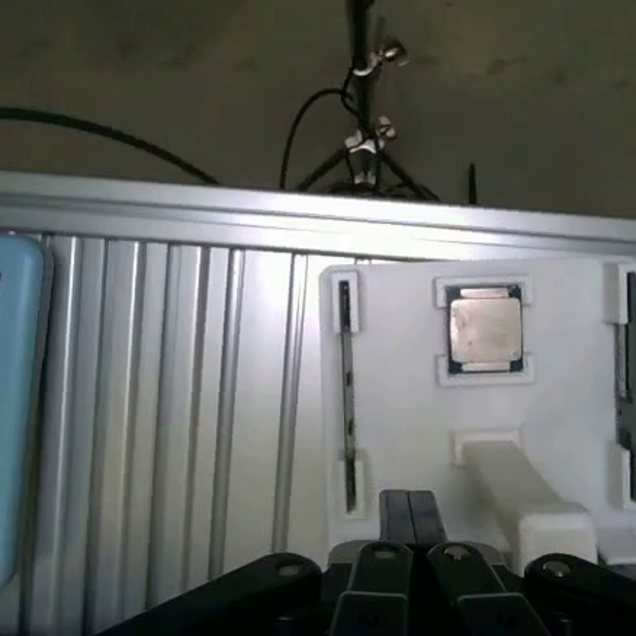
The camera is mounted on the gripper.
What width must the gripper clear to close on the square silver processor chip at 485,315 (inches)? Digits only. 1.7
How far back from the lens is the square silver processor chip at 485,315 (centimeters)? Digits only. 33.7
